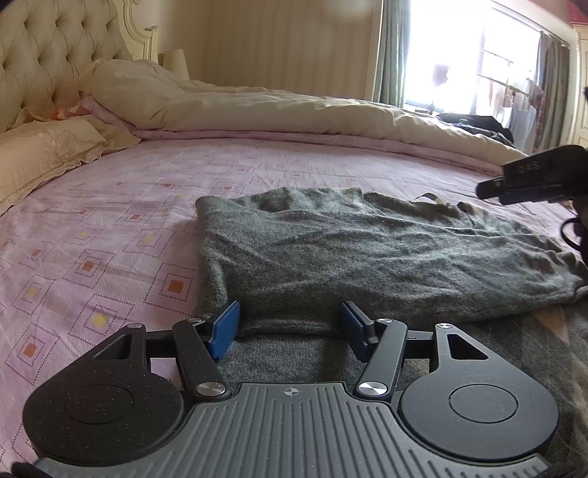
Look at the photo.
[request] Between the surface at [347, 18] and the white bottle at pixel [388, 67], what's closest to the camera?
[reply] not visible
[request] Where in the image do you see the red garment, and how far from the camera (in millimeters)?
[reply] not in this picture
[request] Is the surface at [248, 426] less than 24 mm from the camera?
[reply] no
[request] Identify whichever of the pink patterned sheet at pixel [110, 228] and the surface at [105, 286] lies farther from the camera.
[reply] the pink patterned sheet at pixel [110, 228]
[request] Find the grey knitted garment and give the pixel.
[reply] [330, 253]
[request] What's the depth to the surface at [364, 284] in millimeters?
[reply] 157 mm
